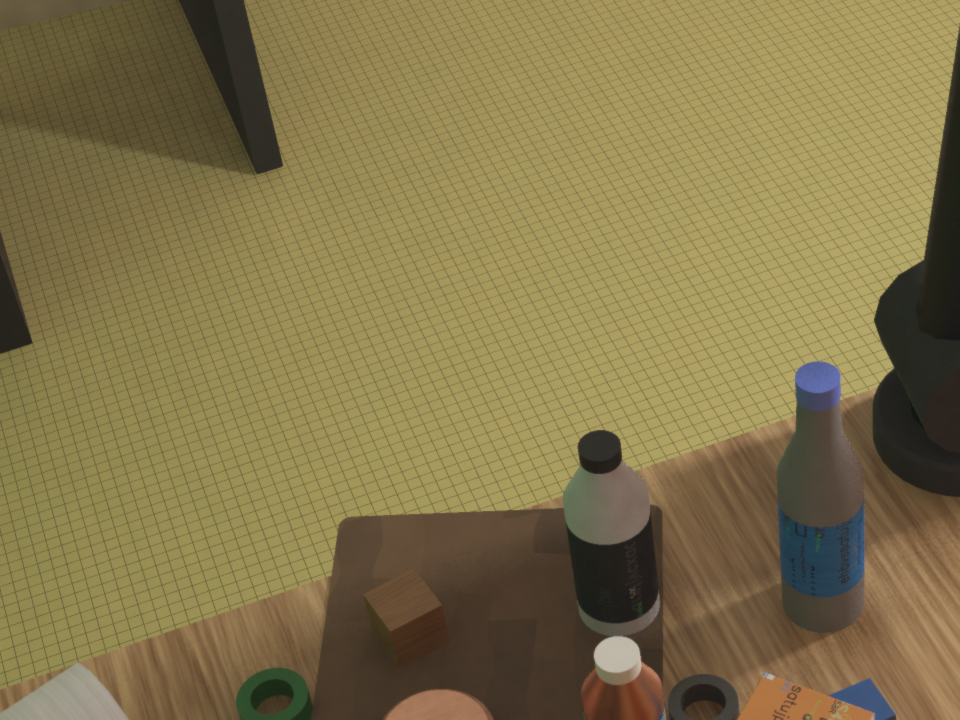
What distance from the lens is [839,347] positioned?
9.340ft

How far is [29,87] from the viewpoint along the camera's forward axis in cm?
351.7

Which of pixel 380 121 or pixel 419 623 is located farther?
pixel 380 121

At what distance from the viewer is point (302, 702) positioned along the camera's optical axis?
1.556 metres

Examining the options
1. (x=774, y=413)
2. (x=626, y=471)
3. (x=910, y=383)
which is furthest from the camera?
(x=774, y=413)

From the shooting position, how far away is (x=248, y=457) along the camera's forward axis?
111.67 inches

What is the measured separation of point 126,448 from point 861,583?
1.519 metres

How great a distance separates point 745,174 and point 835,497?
170.2 centimetres

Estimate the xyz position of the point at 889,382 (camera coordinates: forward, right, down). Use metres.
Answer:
(1.694, 0.321, 0.018)

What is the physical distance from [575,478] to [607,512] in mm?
34

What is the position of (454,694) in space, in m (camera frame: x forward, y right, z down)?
(1.524, -0.018, 0.236)

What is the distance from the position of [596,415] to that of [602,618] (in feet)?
4.075

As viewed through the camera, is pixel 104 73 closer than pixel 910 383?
No

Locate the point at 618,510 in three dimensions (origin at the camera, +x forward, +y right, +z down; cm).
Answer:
(150.3, 9.6, 10.5)

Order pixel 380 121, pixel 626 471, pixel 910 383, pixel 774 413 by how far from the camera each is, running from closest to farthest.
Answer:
pixel 626 471
pixel 910 383
pixel 774 413
pixel 380 121

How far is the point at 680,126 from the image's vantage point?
322.9 centimetres

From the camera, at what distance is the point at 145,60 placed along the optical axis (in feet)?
11.585

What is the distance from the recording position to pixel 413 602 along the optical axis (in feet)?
5.181

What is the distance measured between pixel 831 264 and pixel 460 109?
0.677 m

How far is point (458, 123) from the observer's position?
10.836 ft

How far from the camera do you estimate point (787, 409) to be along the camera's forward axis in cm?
277.7

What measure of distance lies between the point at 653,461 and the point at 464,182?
64.9cm
